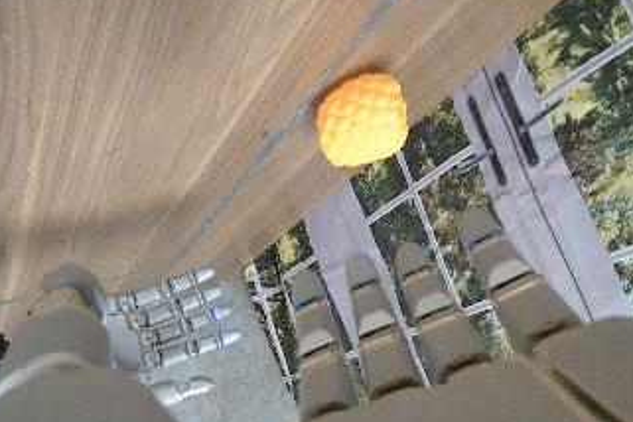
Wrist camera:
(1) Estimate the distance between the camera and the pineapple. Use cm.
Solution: Roughly 44.6 centimetres from the viewpoint.
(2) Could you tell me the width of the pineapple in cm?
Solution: Something like 9.5 centimetres.
